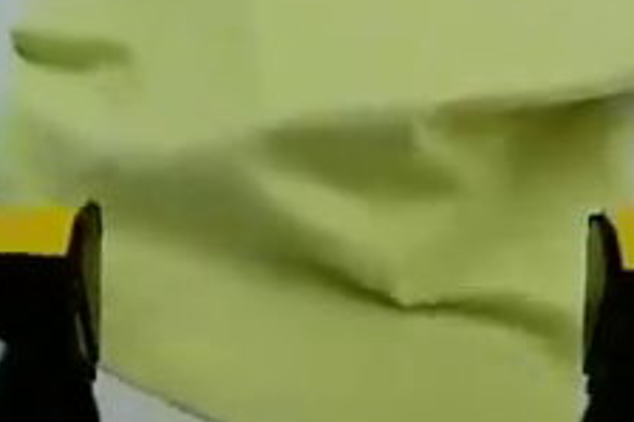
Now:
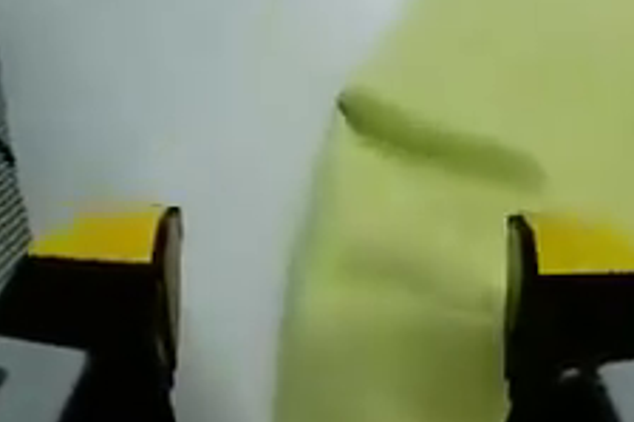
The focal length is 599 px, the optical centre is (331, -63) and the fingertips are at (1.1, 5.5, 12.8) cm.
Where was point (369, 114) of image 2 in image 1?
[27, 43]
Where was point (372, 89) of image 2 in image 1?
[27, 26]
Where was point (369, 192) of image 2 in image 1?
[35, 96]
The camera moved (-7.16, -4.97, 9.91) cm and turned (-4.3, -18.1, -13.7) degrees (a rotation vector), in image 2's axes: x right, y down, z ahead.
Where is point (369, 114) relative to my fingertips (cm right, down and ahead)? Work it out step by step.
In image 1: (27, 43)
Lens distortion: large, but it has little effect on this depth
Corrected for the turn = (27, 43) rotated by (4.3, 18.1, 13.7) degrees = (229, -57)
Disparity in y = -57 - 114 = -171 px
Pixels from centre = -57 - (-63) = 6 px
Depth = (focal length * move down - pixels from centre * move ahead) / disparity = (599 * (-4.97) - 6 * 9.91) / (-171) = (-2977.03 - 59.46) / (-171) = -3036.49 / (-171) = 17.8 cm
Right of the camera: about 1.2 cm
Down from the camera: about 5.4 cm
Offset = (right, down, depth) - fingertips = (1.2, 5.4, 17.8) - (1.1, 5.5, 12.8) = (0.1, -0.1, 5.0) cm
Between the fingers? no
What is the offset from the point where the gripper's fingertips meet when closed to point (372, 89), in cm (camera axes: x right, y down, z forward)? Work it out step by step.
In image 1: (27, 26)
Lens distortion: large, but it has little effect on this depth
Corrected for the turn = (27, 26) rotated by (4.3, 18.1, 13.7) degrees = (232, -71)
Disparity in y = -71 - 89 = -160 px
Pixels from centre = -71 - (-63) = -8 px
Depth = (focal length * move down - pixels from centre * move ahead) / disparity = (599 * (-4.97) - (-8) * 9.91) / (-160) = (-2977.03 - (-79.28)) / (-160) = -2897.75 / (-160) = 18.1 cm
Right of the camera = (x - centre x) * depth / focal length = (372 - 331) * 18.1 / 599 = 1.2 cm
Down from the camera = (y - centre y) * depth / focal length = (89 - (-63)) * 18.1 / 599 = 4.6 cm
Offset = (right, down, depth) - fingertips = (1.2, 4.6, 18.1) - (1.1, 5.5, 12.8) = (0.1, -0.9, 5.3) cm
Between the fingers? no
